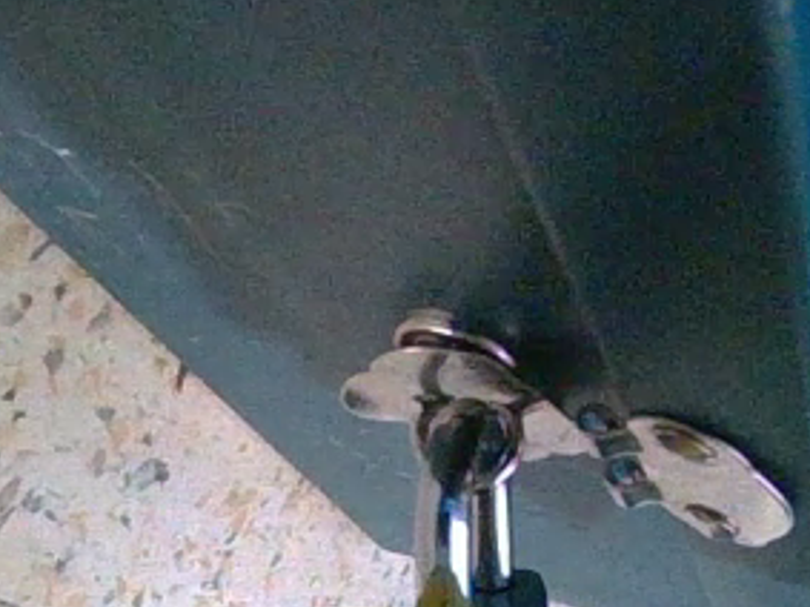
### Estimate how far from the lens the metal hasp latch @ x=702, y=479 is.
~85 millimeters

